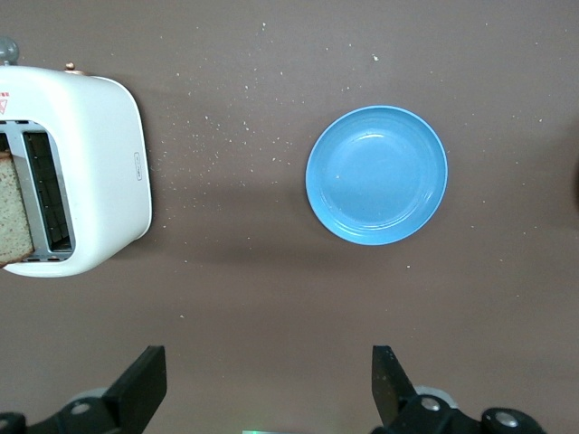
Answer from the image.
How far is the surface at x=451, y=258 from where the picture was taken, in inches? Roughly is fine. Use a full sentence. The surface at x=451, y=258 sits 22 inches from the camera.
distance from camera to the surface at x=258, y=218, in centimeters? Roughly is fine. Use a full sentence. The distance between the lens and the surface at x=258, y=218 is 54 centimeters.
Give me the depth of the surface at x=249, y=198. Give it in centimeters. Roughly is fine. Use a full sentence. In camera coordinates, the surface at x=249, y=198 has a depth of 53 centimeters.
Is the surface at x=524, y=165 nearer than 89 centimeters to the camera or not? Yes.
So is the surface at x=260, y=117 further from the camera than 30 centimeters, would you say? Yes.
